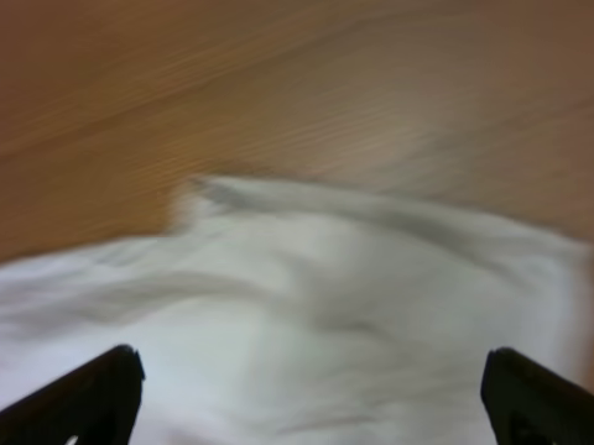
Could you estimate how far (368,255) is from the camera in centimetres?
28.4

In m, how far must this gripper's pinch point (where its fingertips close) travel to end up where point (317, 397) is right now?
0.213

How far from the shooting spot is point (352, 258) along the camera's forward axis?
28.6cm

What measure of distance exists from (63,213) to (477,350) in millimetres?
336

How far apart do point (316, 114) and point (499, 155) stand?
0.131 meters

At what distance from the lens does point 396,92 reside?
0.931 ft

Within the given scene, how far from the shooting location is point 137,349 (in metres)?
0.318

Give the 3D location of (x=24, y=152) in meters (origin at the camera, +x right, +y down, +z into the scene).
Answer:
(-0.233, -0.060, 0.349)

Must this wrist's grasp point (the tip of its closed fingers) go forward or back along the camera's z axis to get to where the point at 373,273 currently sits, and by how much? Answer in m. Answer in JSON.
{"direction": "forward", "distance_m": 0.188}

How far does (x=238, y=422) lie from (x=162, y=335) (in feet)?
0.285

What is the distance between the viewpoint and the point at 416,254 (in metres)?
0.277

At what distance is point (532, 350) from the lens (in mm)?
258

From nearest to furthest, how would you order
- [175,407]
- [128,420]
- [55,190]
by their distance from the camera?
[128,420] < [175,407] < [55,190]

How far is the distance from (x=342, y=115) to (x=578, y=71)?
160mm

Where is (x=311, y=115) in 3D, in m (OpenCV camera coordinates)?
(0.011, -0.079, 0.296)

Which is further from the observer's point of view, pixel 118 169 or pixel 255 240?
pixel 118 169

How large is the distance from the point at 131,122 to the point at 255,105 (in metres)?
0.104

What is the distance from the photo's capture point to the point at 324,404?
0.938 feet

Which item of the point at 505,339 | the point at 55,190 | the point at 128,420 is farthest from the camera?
the point at 55,190

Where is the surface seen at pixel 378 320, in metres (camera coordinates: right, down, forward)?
(0.057, 0.069, 0.280)

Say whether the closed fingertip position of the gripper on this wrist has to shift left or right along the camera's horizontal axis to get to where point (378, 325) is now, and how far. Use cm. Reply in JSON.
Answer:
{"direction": "right", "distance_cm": 5.4}

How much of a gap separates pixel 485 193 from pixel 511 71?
0.086 meters

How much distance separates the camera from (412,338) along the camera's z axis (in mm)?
275

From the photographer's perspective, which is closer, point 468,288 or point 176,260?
point 468,288

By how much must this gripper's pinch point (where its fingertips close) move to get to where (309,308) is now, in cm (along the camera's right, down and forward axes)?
(0.6, 2.8, 19.6)

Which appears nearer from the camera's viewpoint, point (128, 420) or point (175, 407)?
point (128, 420)

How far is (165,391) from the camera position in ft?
1.024
